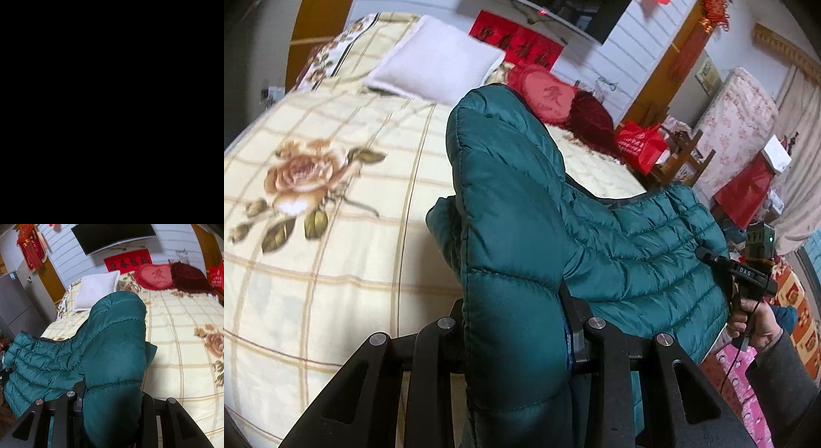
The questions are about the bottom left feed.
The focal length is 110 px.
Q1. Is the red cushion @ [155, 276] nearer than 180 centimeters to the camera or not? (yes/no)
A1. Yes.

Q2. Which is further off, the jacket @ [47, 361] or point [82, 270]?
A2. Point [82, 270].

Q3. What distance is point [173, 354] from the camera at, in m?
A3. 0.282 meters.

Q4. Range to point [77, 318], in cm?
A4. 79.2 centimeters.

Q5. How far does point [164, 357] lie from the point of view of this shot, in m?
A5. 0.289 meters.

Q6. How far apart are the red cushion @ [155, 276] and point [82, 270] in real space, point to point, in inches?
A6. 32.6 inches.

